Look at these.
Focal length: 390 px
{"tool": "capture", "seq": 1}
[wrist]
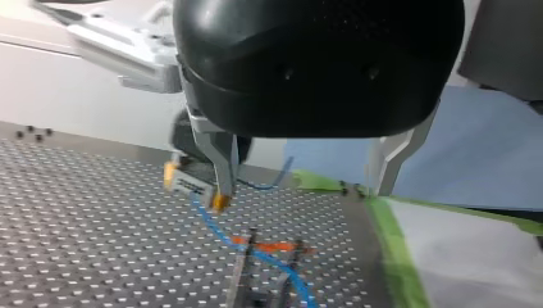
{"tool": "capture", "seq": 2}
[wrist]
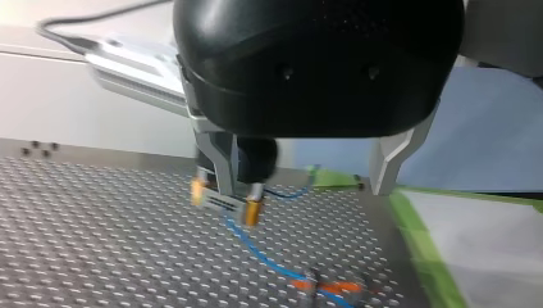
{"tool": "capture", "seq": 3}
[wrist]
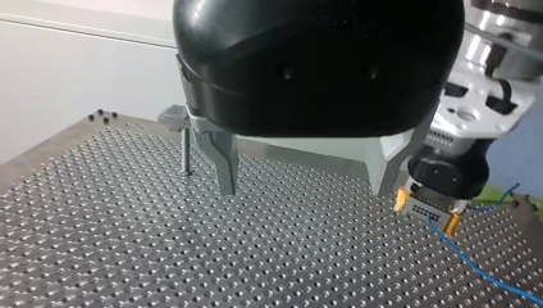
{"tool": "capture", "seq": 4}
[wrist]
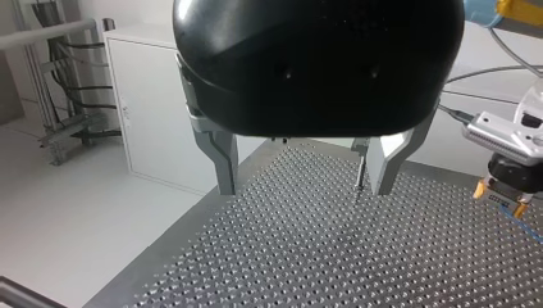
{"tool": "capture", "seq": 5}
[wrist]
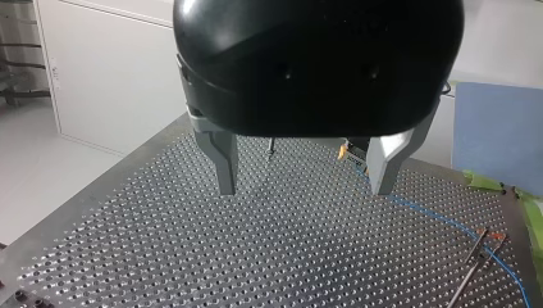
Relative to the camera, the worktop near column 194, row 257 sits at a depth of sixty centimetres.
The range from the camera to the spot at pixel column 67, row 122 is one hundred ninety-four centimetres.
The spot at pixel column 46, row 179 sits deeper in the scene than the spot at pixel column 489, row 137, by seventy-one centimetres.
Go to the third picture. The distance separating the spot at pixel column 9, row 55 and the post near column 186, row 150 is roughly one hundred eight centimetres.
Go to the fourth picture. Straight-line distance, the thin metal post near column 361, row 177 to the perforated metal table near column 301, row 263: twenty-five centimetres.
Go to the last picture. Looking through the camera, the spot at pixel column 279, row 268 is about sixty-one centimetres away.
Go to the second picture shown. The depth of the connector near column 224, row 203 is thirty-five centimetres.
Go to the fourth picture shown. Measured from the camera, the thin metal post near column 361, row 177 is seventy-six centimetres away.
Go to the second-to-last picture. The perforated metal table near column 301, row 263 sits fifty-eight centimetres from the camera.
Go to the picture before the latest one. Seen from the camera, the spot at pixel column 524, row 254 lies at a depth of sixty-two centimetres.
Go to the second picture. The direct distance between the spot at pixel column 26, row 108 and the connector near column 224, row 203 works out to ninety-eight centimetres.
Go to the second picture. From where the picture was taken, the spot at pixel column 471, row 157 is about seventy-eight centimetres away.
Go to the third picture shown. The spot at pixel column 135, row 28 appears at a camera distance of one hundred twenty-four centimetres.
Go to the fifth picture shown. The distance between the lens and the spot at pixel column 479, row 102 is one hundred eighteen centimetres.
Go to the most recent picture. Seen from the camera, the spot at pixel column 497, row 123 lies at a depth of one hundred eleven centimetres.
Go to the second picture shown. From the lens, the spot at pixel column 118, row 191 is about fifty-four centimetres away.
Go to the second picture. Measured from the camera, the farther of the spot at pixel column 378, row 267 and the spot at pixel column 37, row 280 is the spot at pixel column 378, row 267.
